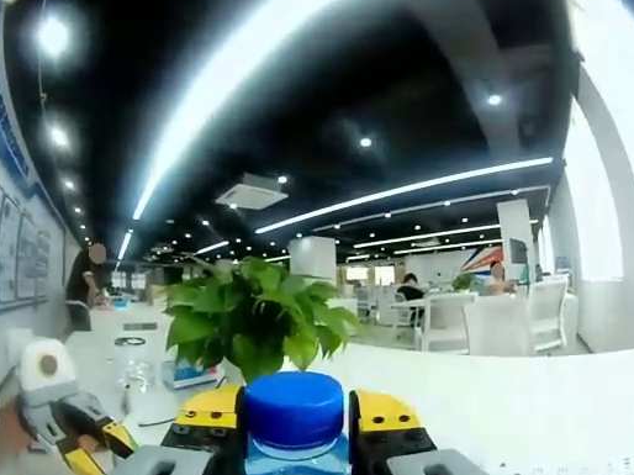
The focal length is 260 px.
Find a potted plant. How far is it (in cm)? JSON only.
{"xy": [255, 315], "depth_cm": 40.1}
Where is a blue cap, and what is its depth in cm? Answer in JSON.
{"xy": [294, 407], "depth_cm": 8.0}
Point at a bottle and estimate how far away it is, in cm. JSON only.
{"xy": [299, 465], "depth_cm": 7.8}
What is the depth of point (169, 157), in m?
2.833
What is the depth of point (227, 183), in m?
3.782
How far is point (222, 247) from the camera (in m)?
5.662
